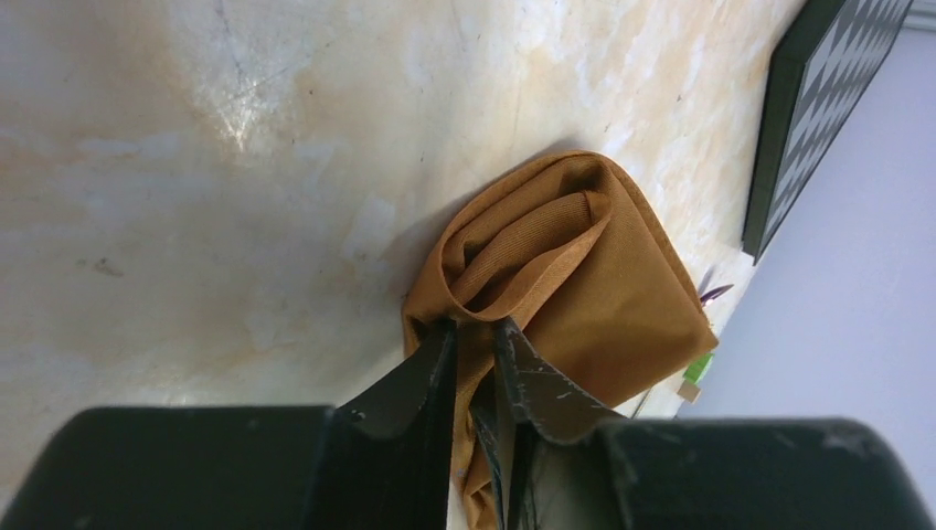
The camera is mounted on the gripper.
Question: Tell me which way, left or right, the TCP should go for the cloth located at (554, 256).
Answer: Easy: right.

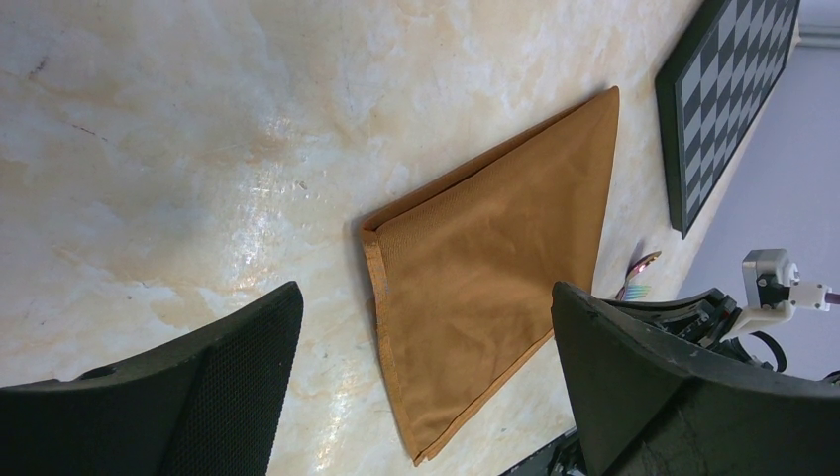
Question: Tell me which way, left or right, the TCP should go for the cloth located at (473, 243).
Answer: Easy: right.

